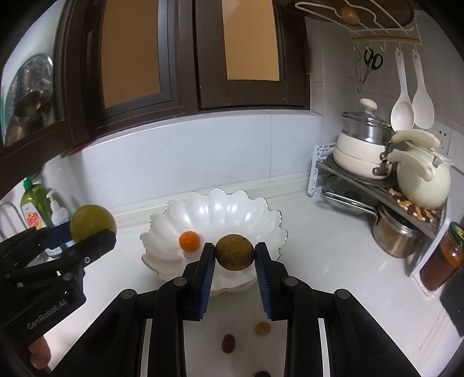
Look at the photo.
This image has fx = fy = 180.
If the green fruit at (x=234, y=250) stays put, does the bowl at (x=215, y=215) need a nudge closer to the camera or farther from the camera to meet it?
[a] farther
[b] closer
Answer: [b]
To get to the orange fruit at (x=189, y=240), which way along the depth axis does the green fruit at (x=234, y=250) move, closer to the camera or farther from it?
[a] closer
[b] farther
Answer: [b]
Would a 9.2 cm gap between the fingers be too small for the orange fruit at (x=189, y=240)?
[a] Yes
[b] No
Answer: [b]
